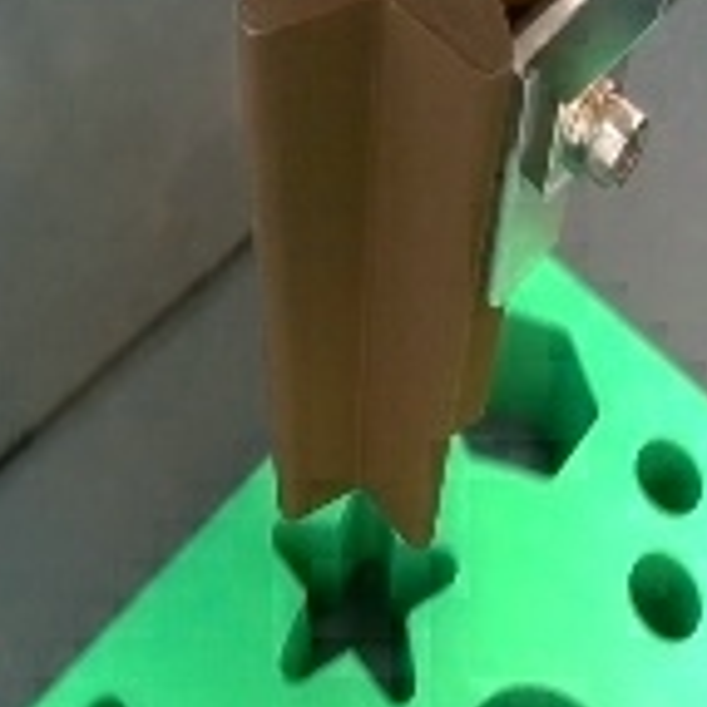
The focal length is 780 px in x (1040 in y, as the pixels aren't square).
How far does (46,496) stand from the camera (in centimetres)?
29.9

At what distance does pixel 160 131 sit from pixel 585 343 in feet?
0.612

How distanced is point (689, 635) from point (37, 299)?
25.1cm

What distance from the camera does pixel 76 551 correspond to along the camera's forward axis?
29.0cm

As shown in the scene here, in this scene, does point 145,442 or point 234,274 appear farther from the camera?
point 234,274

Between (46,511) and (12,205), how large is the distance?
0.089 m

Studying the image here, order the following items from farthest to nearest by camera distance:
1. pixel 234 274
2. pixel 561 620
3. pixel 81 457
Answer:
pixel 234 274, pixel 81 457, pixel 561 620

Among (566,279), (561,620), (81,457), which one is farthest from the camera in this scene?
(81,457)

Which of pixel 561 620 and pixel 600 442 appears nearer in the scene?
pixel 561 620

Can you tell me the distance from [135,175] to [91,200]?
0.020 m

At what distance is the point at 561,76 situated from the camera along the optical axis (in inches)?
4.29

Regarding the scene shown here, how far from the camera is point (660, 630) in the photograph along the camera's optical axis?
248 mm

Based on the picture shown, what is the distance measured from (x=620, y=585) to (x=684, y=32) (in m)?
0.296

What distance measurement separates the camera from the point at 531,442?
305 mm

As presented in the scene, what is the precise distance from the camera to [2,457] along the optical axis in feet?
0.996

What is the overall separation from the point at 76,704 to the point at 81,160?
6.55 inches

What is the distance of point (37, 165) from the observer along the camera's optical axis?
11.98 inches

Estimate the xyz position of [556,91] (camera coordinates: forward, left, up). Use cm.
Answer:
(11.0, -2.9, 2.8)

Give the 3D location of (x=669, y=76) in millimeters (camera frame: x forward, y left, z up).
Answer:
(412, -172, 113)

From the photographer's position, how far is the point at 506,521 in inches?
9.43

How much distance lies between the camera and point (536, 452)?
0.304 metres

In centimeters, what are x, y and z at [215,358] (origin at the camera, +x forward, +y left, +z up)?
(32.8, 5.8, -0.1)

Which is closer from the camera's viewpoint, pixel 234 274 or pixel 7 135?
pixel 7 135
